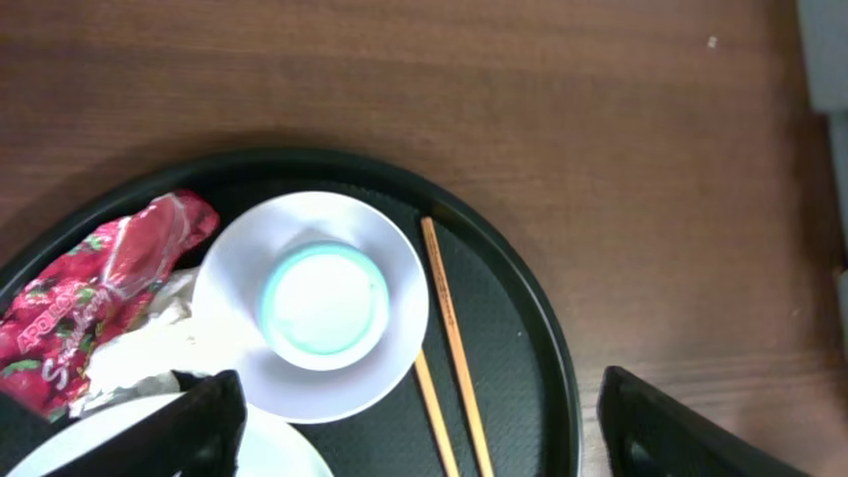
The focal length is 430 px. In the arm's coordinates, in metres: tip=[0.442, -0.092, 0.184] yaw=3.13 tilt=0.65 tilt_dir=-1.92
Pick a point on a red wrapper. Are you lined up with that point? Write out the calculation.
Red wrapper: at (81, 304)
Going straight down, the gripper lands at: (367, 348)
Error right in the image ≈ -0.146 m
Error up in the image ≈ 0.018 m
Image right, in the arm's axes = (cos(yaw), sin(yaw)) = (cos(3.13), sin(3.13)) = (-1.000, 0.012)
Image up, in the arm's axes = (-sin(yaw), cos(yaw)) = (-0.012, -1.000)
Move = error right × image right + error up × image up = -0.146 × (-1.000, 0.012) + 0.018 × (-0.012, -1.000) = (0.146, -0.020) m
Goal = tip + move = (0.442, -0.092) + (0.146, -0.020) = (0.588, -0.112) m
Distance to move = √(0.146² + (-0.020)²) = 0.147 m
Lined up (within 0.02 m)? 0.147 ≥ 0.02, so no
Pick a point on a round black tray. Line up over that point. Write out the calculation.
Round black tray: at (375, 444)
Going straight down, the gripper lands at: (367, 348)
Error right in the image ≈ 0.018 m
Error up in the image ≈ -0.069 m
Image right, in the arm's axes = (cos(yaw), sin(yaw)) = (cos(3.13), sin(3.13)) = (-1.000, 0.012)
Image up, in the arm's axes = (-sin(yaw), cos(yaw)) = (-0.012, -1.000)
Move = error right × image right + error up × image up = 0.018 × (-1.000, 0.012) + (-0.069) × (-0.012, -1.000) = (-0.017, 0.069) m
Goal = tip + move = (0.442, -0.092) + (-0.017, 0.069) = (0.425, -0.023) m
Distance to move = √((-0.017)² + 0.069²) = 0.071 m
Already lined up (within 0.02 m)? 0.071 ≥ 0.02, so no
